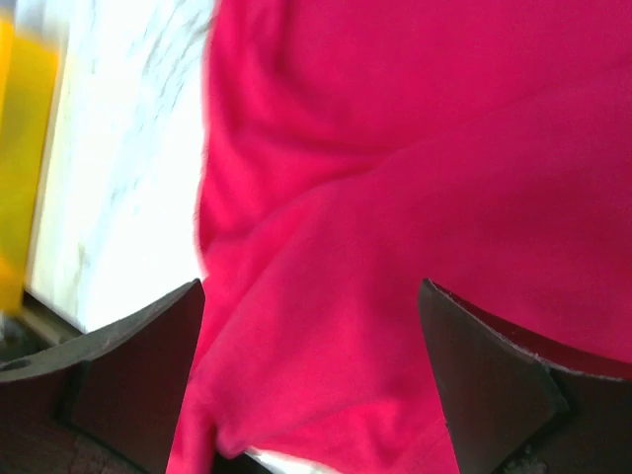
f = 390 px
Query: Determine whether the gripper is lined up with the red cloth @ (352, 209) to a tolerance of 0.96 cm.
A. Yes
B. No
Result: B
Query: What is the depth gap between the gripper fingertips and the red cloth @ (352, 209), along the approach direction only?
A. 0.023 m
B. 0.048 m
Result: B
